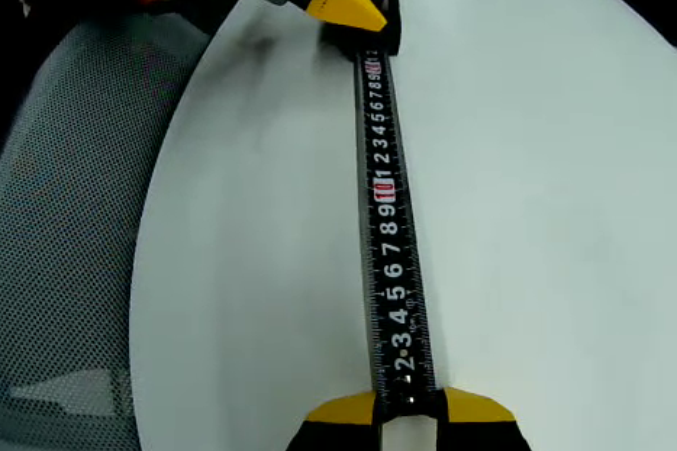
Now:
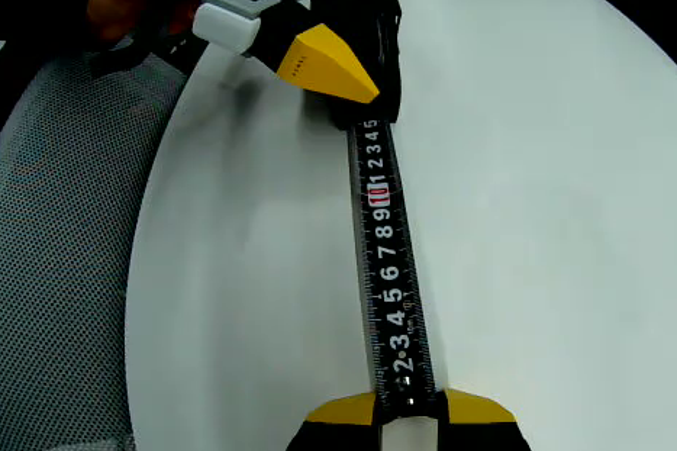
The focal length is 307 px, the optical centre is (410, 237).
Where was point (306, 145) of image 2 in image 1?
[318, 77]
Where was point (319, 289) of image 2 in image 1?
[320, 177]
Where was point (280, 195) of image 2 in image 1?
[293, 112]
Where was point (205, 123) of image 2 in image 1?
[227, 69]
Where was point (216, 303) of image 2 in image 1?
[225, 199]
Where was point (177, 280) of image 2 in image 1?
[190, 186]
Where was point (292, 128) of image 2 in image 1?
[306, 66]
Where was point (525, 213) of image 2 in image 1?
[504, 124]
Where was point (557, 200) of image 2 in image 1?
[534, 117]
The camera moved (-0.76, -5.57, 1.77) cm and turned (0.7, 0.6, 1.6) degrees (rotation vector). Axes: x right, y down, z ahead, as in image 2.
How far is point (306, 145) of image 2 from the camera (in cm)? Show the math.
Same point in image 1: (318, 77)
Lens distortion: too large to triangulate
Depth ≈ 18.1 cm
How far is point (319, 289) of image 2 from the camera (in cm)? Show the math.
Same point in image 1: (320, 177)
Lens distortion: small
Corrected for the turn = (320, 177) rotated by (-0.7, -0.6, -1.6) degrees = (315, 183)
Disparity in y = 183 − 289 = -106 px
Pixels from centre = 183 − 237 = -54 px
Depth = (focal length × move down − pixels from centre × move ahead) ÷ disparity = (307 × (-5.57) − (-54) × 1.77) ÷ (-106) = (-1709.99 − (-95.58)) ÷ (-106) = -1614.41 ÷ (-106) = 15.2 cm
